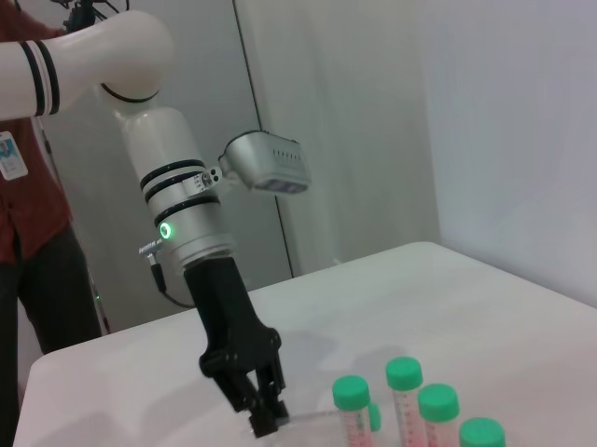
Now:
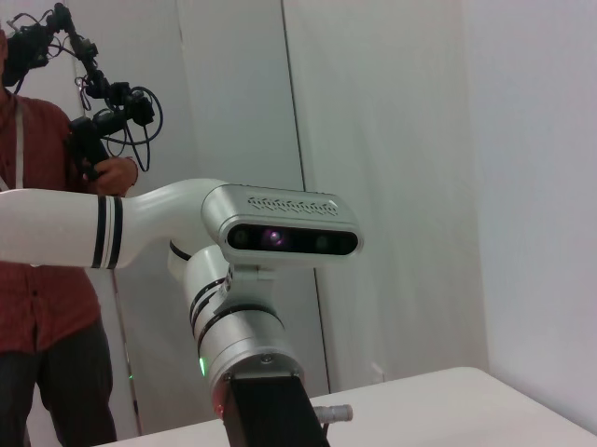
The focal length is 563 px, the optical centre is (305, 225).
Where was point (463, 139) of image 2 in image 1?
[406, 20]
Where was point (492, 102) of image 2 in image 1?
out of view
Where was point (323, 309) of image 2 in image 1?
[281, 213]
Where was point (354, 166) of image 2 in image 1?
[299, 62]
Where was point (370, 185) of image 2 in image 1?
[318, 81]
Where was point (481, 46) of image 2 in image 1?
out of view
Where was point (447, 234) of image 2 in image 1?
[396, 121]
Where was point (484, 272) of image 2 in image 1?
[431, 148]
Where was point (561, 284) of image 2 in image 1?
[502, 148]
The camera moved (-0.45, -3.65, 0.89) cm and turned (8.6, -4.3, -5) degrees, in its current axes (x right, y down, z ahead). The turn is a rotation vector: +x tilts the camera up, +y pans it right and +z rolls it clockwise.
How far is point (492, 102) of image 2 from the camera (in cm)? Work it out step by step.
In image 1: out of view, so can't triangulate
Estimated depth ≈ 73.5 cm
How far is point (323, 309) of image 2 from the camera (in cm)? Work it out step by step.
In image 1: (281, 213)
Lens distortion: small
Corrected for the turn = (281, 213) rotated by (-8.6, 4.3, 5) degrees = (321, 298)
Parallax in y = 298 - 309 = -11 px
Pixels from centre = 298 - 225 = 73 px
Depth = (focal length * move down - pixels from centre * move ahead) / parallax = (563 * (-3.65) - 73 * 0.89) / (-11) = (-2054.95 - 64.97) / (-11) = -2119.92 / (-11) = 192.7 cm
